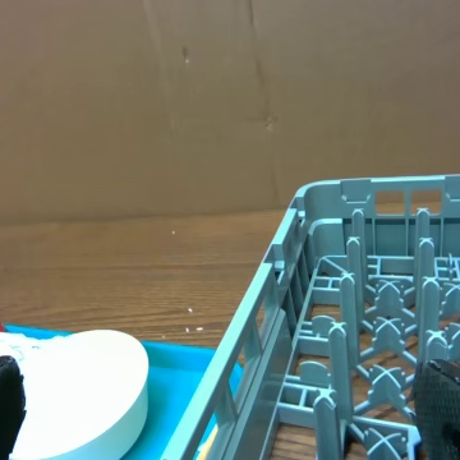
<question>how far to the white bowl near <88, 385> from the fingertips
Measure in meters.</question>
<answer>0.239 meters.</answer>
